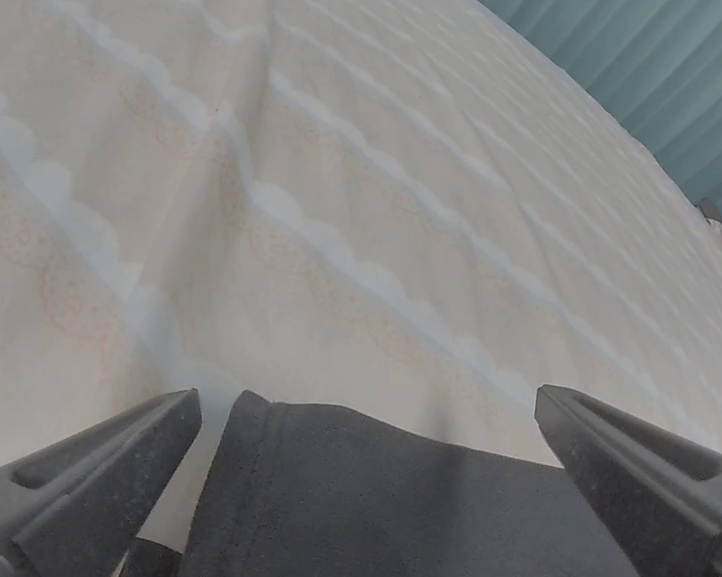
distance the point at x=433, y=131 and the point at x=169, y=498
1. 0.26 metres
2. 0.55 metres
1
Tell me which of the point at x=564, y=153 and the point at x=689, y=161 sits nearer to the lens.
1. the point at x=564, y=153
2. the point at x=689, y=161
1
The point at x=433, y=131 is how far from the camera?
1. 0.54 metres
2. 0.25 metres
2
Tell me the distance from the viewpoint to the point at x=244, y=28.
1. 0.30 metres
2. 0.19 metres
2
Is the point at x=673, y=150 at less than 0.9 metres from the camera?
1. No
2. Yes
1
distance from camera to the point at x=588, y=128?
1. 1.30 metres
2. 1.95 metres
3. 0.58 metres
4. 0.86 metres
3
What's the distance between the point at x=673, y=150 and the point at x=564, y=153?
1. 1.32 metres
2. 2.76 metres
1
